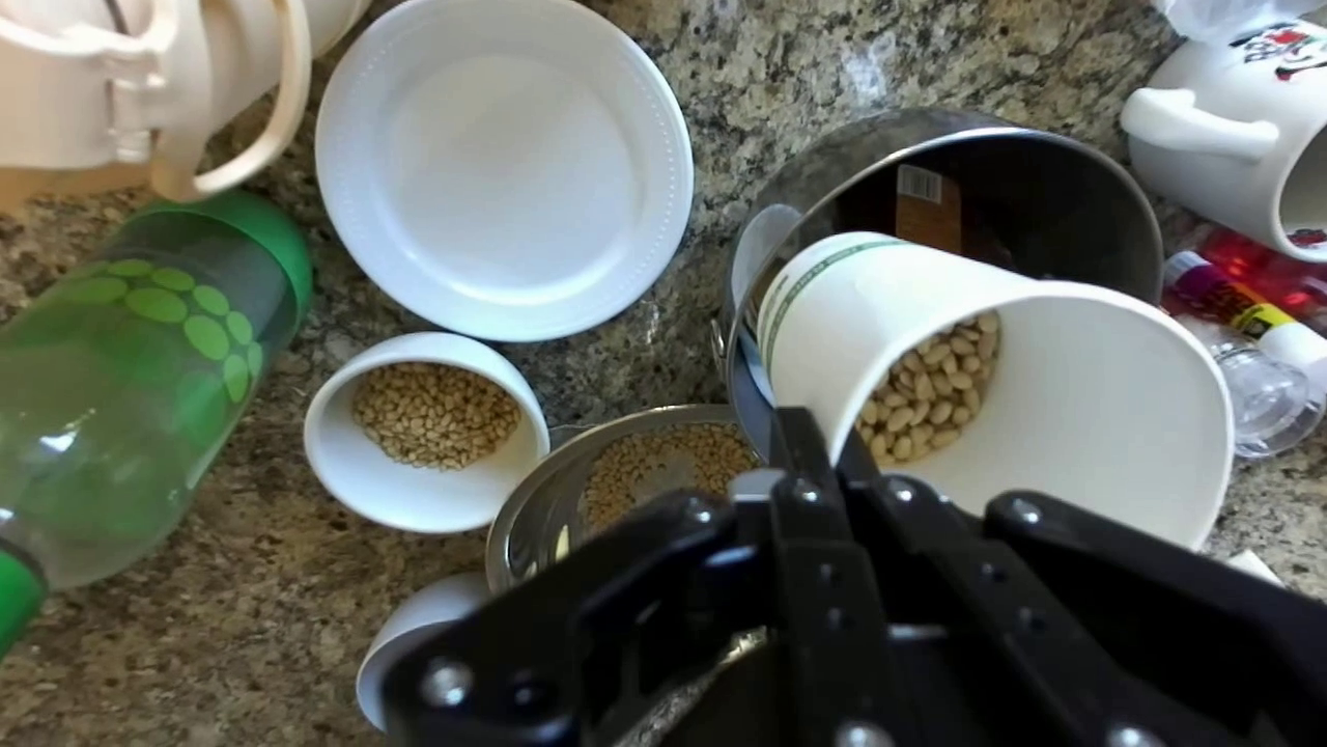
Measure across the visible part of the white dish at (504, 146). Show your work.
True span ≈ 18.9 cm
Edge pixels: (317, 170), (693, 170)
Span in pixels = 693 - 317 = 376 px
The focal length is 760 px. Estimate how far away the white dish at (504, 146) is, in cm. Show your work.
Distance from the camera = focal length · true span / span in pixels = 760 · 18.9 / 376 = 38.2 cm
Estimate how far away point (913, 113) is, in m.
0.333
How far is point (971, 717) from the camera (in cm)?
8.3
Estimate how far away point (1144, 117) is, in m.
0.354
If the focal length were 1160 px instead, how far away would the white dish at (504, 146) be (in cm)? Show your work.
Distance from the camera = focal length · true span / span in pixels = 1160 · 18.9 / 376 = 58.3 cm
